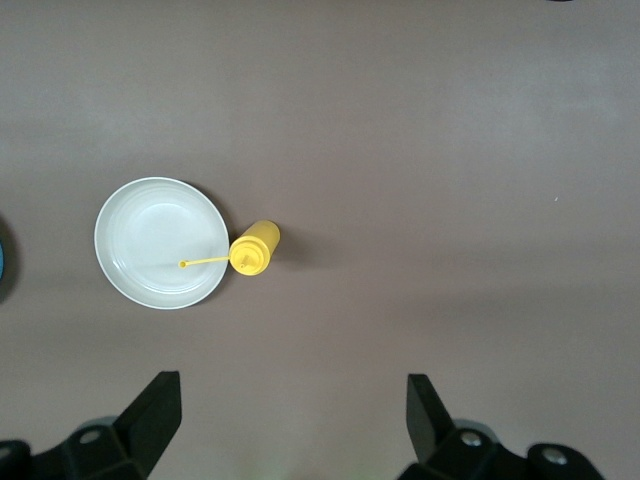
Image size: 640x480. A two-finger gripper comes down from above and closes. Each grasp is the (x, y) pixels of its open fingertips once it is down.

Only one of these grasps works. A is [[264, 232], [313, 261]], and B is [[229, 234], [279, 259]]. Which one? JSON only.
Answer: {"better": "B", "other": "slips"}

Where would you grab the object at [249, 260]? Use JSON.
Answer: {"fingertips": [[230, 233], [274, 269]]}

